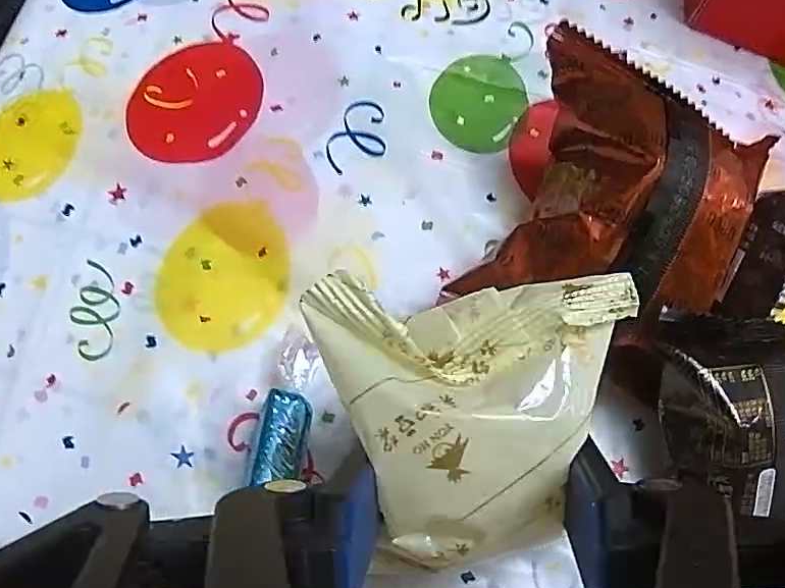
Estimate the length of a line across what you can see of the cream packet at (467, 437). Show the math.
Actual span ≈ 5.1 cm
Edges: (467, 556), (469, 295)
Apparent span = √((469 - 467)² + (556 - 295)²) = 261 px
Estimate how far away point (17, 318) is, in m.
0.190
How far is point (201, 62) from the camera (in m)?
0.241
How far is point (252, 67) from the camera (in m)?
0.245
